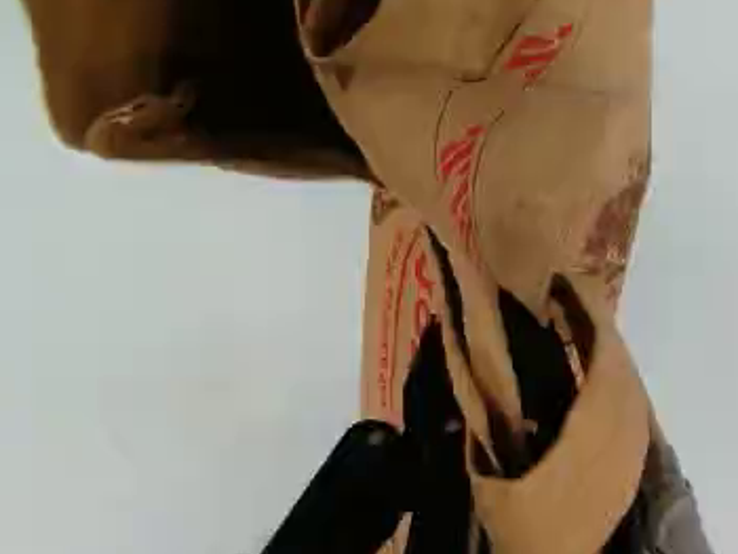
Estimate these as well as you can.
(1) What's the range from the camera to the point at (205, 338)? Reply in plain English.
Solution: The range from the camera to the point at (205, 338) is 93.9 centimeters.
(2) What's the range from the camera to the point at (218, 277)? Reply in plain English.
Solution: The range from the camera to the point at (218, 277) is 93.8 centimeters.
(3) What's the range from the camera to the point at (720, 432)? Reply in plain English.
Solution: The range from the camera to the point at (720, 432) is 79.7 centimeters.
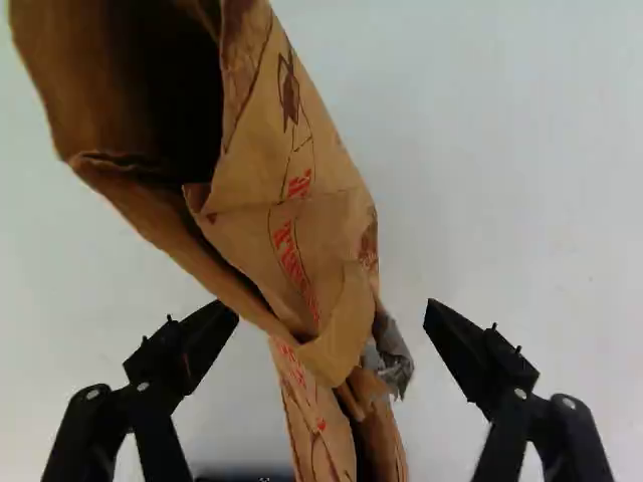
(4) What's the range from the camera to the point at (524, 412)? Reply in plain English.
Solution: The range from the camera to the point at (524, 412) is 9.7 centimeters.
(5) What's the range from the camera to the point at (371, 151)? Reply in plain English.
Solution: The range from the camera to the point at (371, 151) is 38.7 centimeters.
(6) What's the range from the camera to the point at (402, 310)? Reply in plain English.
Solution: The range from the camera to the point at (402, 310) is 44.9 centimeters.
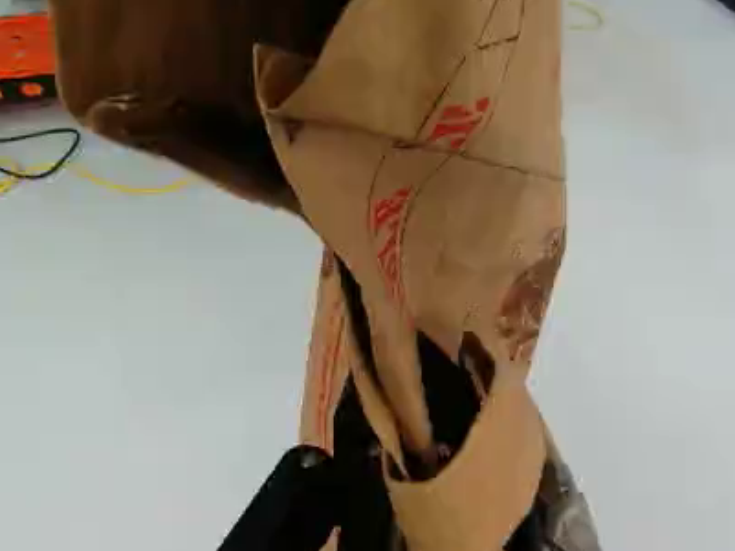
(7) What's the range from the camera to the point at (239, 544)? Reply in plain English.
Solution: The range from the camera to the point at (239, 544) is 10.2 centimeters.
(8) What's the range from the camera to the point at (620, 507)? Reply in plain English.
Solution: The range from the camera to the point at (620, 507) is 86.1 centimeters.
(9) What's the range from the camera to the point at (708, 163)? Reply in plain English.
Solution: The range from the camera to the point at (708, 163) is 146.9 centimeters.
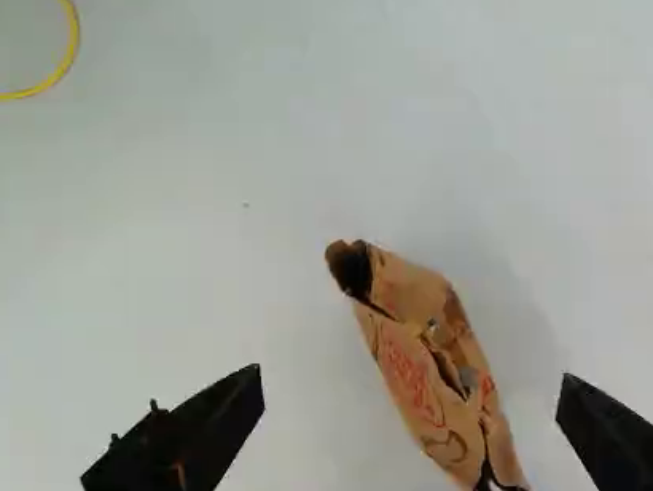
(10) What's the range from the camera to the point at (45, 302)? Reply in plain English.
Solution: The range from the camera to the point at (45, 302) is 97.6 centimeters.
(11) What's the range from the camera to the point at (26, 48)? Reply in plain English.
Solution: The range from the camera to the point at (26, 48) is 109.2 centimeters.
(12) What's the range from the camera to the point at (190, 99)? Reply in plain English.
Solution: The range from the camera to the point at (190, 99) is 96.0 centimeters.
